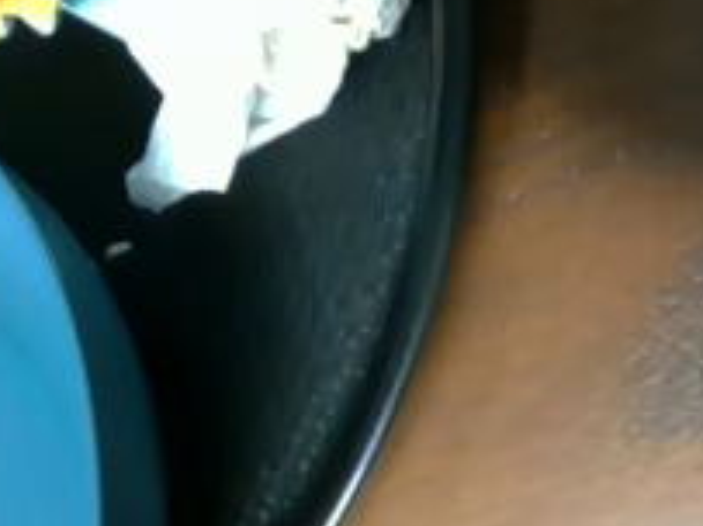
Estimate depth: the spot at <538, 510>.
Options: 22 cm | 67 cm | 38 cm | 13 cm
22 cm
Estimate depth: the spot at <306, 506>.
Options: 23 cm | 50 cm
23 cm
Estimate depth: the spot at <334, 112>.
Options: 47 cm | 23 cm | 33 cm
23 cm
